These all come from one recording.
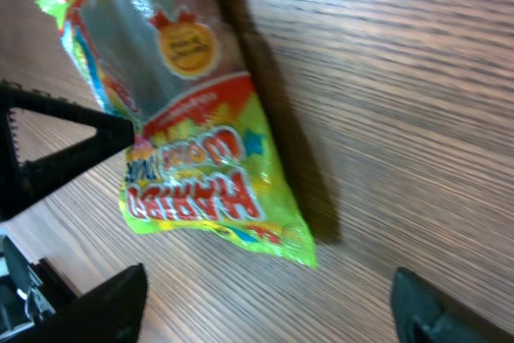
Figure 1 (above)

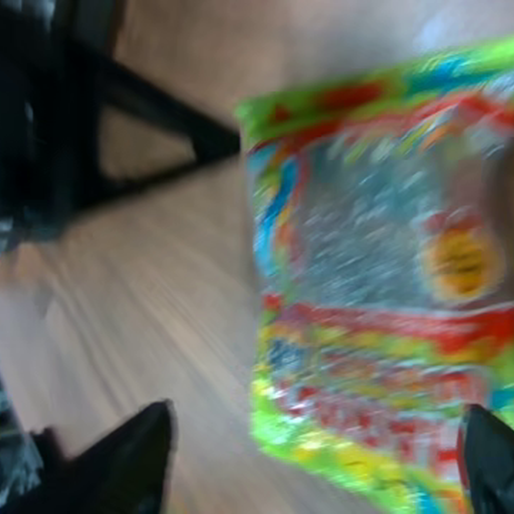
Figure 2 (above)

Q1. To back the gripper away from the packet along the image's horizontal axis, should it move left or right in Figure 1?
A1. right

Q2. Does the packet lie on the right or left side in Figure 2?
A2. right

